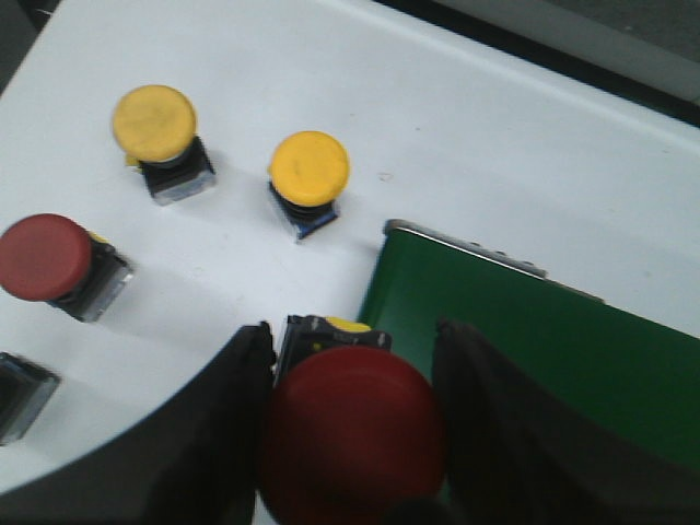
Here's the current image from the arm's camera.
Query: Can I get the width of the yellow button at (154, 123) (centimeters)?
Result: about 3.6 cm
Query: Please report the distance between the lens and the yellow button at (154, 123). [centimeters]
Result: about 24.9 cm
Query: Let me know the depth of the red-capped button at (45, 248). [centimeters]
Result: about 22.8 cm
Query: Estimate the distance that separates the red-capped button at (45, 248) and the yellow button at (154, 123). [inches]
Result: about 2.8 in
